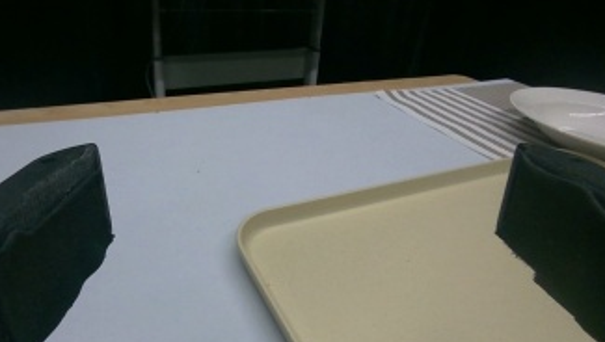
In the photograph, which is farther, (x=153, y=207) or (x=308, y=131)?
(x=308, y=131)

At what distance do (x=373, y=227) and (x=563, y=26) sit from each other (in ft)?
3.330

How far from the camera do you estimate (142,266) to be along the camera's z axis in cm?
24.9

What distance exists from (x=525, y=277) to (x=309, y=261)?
0.466 feet

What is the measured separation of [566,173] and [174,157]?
1.119ft

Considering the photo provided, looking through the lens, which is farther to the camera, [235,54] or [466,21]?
[235,54]

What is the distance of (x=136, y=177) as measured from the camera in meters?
0.337

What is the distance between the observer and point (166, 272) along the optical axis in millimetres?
247

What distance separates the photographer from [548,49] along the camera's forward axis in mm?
1079

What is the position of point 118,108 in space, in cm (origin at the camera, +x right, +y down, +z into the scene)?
(-23.8, -8.1, 50.7)

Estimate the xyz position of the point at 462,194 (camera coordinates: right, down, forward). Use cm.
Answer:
(13.9, 2.0, 36.3)

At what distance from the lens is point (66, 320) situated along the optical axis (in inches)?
8.28

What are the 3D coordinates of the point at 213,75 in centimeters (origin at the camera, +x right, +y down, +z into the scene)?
(-40.1, -42.8, 178.7)

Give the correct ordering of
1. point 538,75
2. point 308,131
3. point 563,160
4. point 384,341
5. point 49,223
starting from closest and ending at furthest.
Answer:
point 49,223
point 563,160
point 384,341
point 308,131
point 538,75

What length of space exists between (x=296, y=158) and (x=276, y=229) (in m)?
0.119

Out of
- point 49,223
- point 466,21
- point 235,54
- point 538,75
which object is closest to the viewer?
point 49,223

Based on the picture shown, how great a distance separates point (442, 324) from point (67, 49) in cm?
179.0

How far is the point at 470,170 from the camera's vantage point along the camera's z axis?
38.5 centimetres

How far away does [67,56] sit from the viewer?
5.207ft

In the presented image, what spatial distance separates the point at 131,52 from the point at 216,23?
0.401m

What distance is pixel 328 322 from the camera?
0.226 meters

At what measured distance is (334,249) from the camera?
0.916ft
